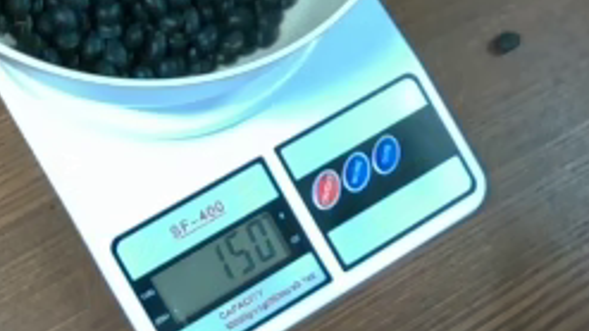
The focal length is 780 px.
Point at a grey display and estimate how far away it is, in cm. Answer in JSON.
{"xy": [246, 251], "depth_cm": 29.5}
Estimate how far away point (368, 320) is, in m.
0.315
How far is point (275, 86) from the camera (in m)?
0.293
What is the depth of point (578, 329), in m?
0.326
